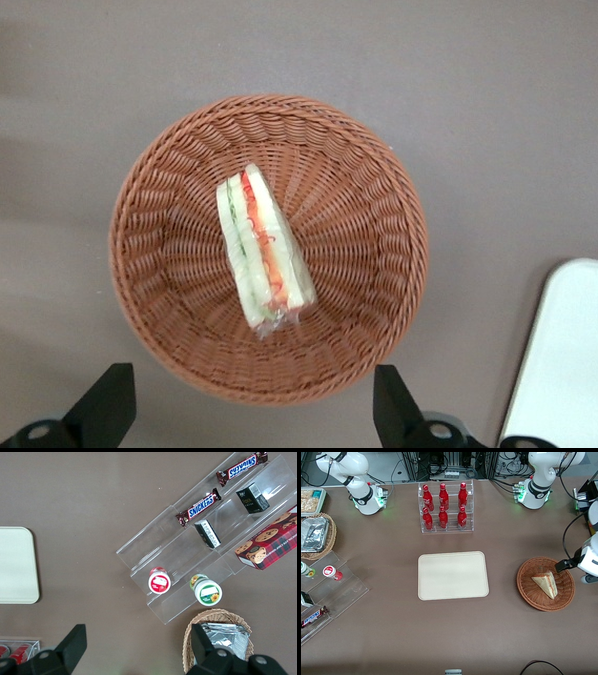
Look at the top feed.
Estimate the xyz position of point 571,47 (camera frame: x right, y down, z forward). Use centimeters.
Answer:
(25.8, -16.6, 39.9)

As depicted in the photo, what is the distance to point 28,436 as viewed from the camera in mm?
97

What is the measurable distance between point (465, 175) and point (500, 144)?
0.045 m

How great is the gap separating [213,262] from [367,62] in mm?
247

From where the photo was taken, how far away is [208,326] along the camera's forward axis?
16.76 inches

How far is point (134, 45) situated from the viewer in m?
0.395

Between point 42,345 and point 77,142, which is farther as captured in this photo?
point 42,345

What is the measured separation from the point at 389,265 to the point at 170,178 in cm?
22.8

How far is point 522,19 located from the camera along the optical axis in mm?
394

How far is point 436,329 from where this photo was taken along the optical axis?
44.0 cm

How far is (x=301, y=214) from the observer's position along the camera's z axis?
1.315 feet

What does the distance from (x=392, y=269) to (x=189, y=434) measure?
30.1cm

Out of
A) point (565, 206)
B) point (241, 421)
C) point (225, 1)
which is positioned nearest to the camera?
point (225, 1)

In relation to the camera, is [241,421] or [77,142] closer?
[77,142]

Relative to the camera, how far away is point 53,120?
1.326 feet

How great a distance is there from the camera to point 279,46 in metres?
0.396

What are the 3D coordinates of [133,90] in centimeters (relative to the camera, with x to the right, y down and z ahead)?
(-16.3, -13.1, 40.1)

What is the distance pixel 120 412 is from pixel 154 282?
0.935ft

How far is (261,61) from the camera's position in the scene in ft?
1.305

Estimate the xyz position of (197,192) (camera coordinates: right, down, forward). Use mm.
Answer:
(-100, -32, 403)

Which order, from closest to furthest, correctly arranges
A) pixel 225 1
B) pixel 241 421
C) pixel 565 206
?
1. pixel 225 1
2. pixel 565 206
3. pixel 241 421

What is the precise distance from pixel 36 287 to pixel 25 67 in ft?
0.739
